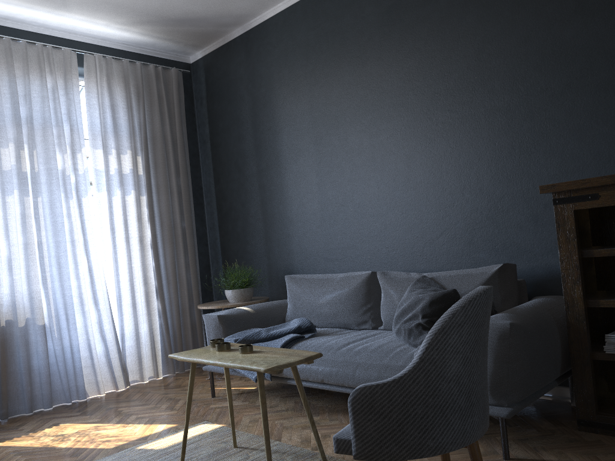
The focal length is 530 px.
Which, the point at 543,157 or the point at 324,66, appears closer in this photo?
the point at 543,157

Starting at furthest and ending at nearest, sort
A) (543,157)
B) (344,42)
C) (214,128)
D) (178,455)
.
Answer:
(214,128) > (344,42) > (543,157) > (178,455)

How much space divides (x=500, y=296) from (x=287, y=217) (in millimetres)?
2059

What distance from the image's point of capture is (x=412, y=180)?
357 centimetres

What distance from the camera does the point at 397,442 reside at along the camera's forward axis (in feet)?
4.97

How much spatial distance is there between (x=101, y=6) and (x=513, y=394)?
393cm

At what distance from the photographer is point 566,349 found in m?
2.60

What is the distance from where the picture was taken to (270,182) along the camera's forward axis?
4.59m

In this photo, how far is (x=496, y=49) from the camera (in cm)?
311

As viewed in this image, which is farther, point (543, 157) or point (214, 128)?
point (214, 128)

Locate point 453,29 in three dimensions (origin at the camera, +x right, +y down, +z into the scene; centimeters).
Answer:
(90, -130, 330)

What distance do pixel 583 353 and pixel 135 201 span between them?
11.8ft

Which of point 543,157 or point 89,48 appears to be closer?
point 543,157

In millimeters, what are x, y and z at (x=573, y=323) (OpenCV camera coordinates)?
(1247, 397, 2493)

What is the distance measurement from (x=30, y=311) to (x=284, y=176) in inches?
86.4

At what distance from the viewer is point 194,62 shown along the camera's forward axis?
208 inches

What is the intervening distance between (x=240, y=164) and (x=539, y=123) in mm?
2693

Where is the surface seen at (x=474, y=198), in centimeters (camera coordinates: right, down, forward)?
(102, -25, 327)

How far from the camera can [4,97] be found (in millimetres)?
3943

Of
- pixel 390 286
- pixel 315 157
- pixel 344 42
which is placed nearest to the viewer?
pixel 390 286

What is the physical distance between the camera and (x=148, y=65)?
4.79 m

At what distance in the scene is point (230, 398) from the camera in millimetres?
2683

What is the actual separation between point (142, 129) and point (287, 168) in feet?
4.45
